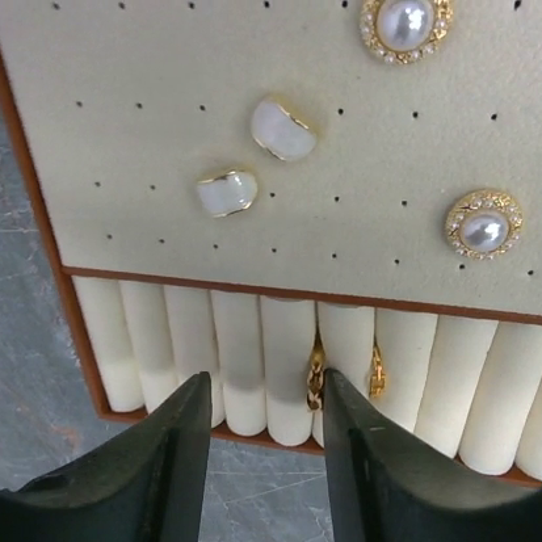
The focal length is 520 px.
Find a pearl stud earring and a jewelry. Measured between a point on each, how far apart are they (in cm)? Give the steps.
Pearl stud earring: pixel (226, 194), depth ≈ 11.5 cm
Jewelry: pixel (484, 221), depth ≈ 10.6 cm
Gap across the image ≈ 5.5 cm
Depth gap = 11.5 − 10.6 = 0.9 cm
Total distance = √(gap across the image² + depth gap²) = √(5.5² + 0.9²) = 5.6 cm
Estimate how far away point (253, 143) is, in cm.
10.9
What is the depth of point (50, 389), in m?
0.215
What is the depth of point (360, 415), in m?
0.106
